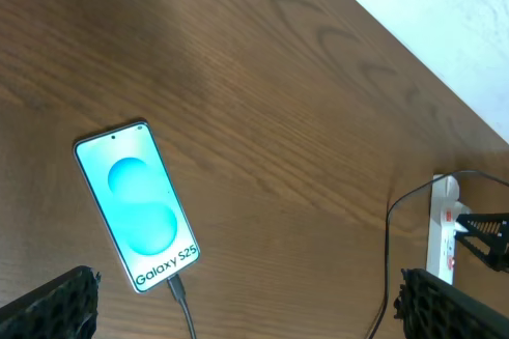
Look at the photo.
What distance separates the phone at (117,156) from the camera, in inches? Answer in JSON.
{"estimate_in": 11.7}

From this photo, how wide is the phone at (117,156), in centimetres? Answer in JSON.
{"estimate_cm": 6.7}

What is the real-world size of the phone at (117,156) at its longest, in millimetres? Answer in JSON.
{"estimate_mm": 143}

